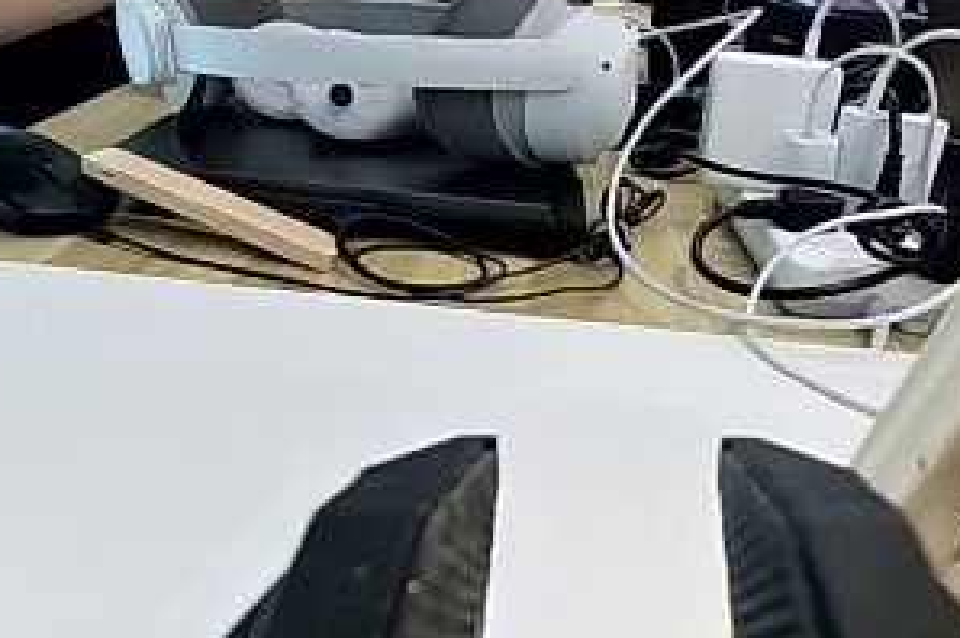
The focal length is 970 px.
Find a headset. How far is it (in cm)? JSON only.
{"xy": [513, 75], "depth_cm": 51.8}
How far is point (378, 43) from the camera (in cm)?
51.4
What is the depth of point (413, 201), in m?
0.518
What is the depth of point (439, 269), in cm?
49.4
